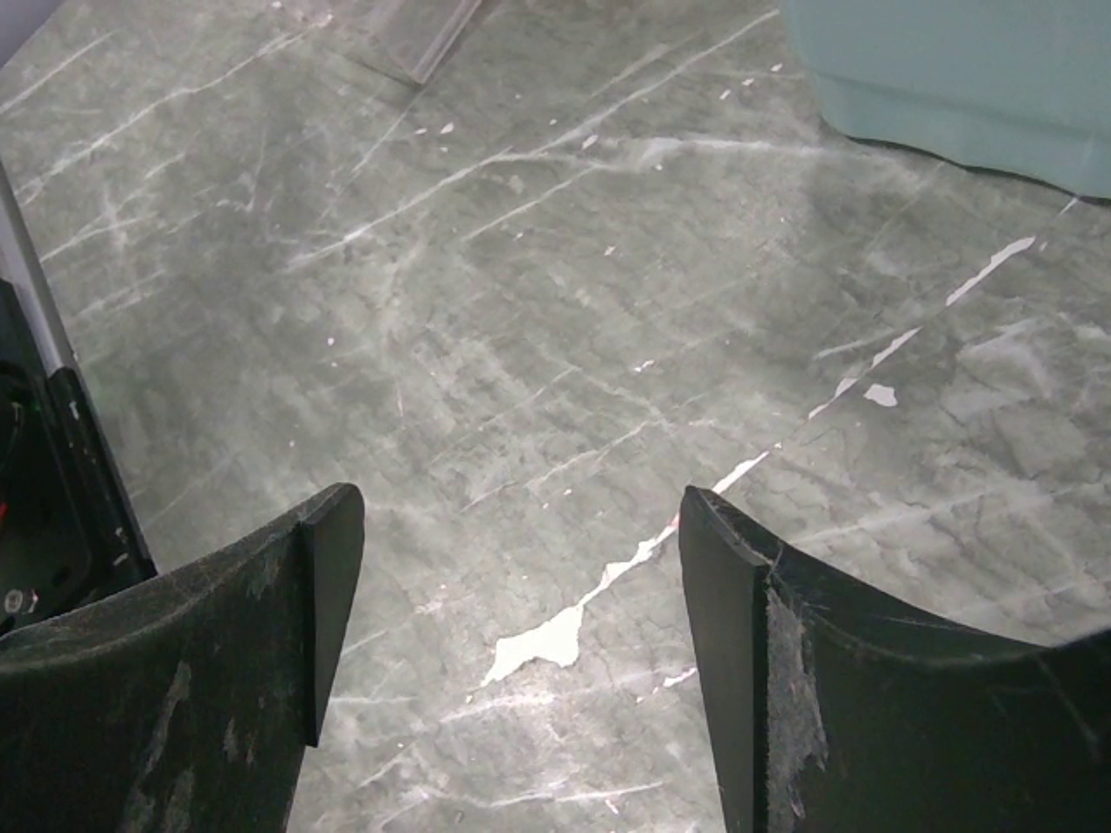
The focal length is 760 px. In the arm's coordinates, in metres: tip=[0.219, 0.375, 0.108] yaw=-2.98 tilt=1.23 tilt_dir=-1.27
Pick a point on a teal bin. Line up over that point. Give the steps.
Teal bin: pixel (1099, 96)
Going straight down, the gripper lands at: (646, 569)
Offset right in the picture: about 0.127 m
Offset up in the picture: about 0.097 m
Picture right, in the arm's axes = (cos(yaw), sin(yaw)) = (cos(-2.98), sin(-2.98)) = (-0.987, -0.161)
Picture up, in the arm's axes = (-sin(yaw), cos(yaw)) = (0.161, -0.987)
Move = offset right * picture right + offset up * picture up = 0.127 * (-0.987, -0.161) + 0.097 * (0.161, -0.987) = (-0.110, -0.116) m
Target = tip + move = (0.219, 0.375) + (-0.110, -0.116) = (0.109, 0.259) m
Length of the move = sqrt((-0.110)^2 + (-0.116)^2) = 0.160 m
Lined up before the move (within 0.02 m)? 0.160 >= 0.02, so no
